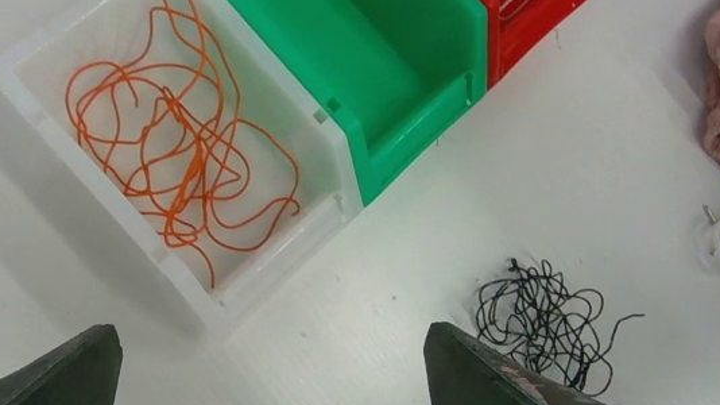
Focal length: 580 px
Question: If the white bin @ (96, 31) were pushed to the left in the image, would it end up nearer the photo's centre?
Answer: No

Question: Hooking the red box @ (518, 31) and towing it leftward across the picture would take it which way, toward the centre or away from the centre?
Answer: Toward the centre

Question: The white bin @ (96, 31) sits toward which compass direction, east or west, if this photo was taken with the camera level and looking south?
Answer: East

